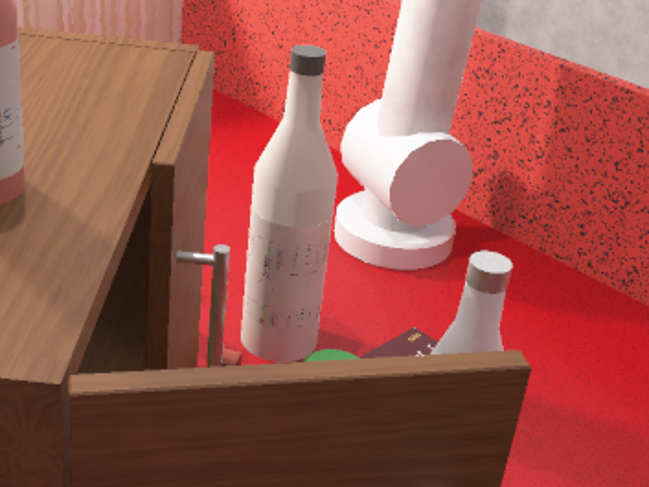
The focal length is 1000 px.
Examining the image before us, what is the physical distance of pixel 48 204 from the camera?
1.804 ft

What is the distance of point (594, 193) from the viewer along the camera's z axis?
113.9 cm

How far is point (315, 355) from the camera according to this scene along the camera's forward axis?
757mm

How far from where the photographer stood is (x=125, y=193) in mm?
571

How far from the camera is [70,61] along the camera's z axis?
741mm

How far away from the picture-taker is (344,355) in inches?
29.99

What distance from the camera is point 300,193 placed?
87.7 cm

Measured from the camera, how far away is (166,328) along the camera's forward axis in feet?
2.200

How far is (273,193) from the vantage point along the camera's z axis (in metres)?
0.882
